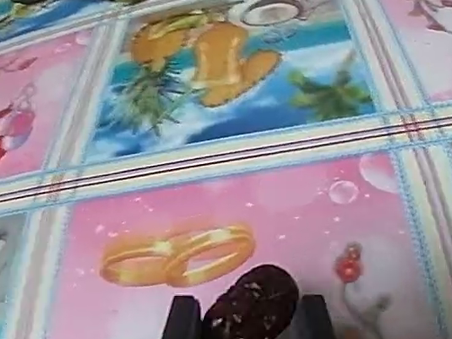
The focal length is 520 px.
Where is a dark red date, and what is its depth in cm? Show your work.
Position in the image: (250, 312)
Opposite edges: (225, 291), (278, 337)
Size in the image = √((278 - 225)² + (337 - 291)²) = 70 px
Physical size ≈ 1.8 cm
Depth = focal length × physical size / size in the image = 520 × 1.8 / 70 = 13.4 cm
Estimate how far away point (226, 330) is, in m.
0.124
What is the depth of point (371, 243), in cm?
16.2
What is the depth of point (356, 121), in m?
0.199
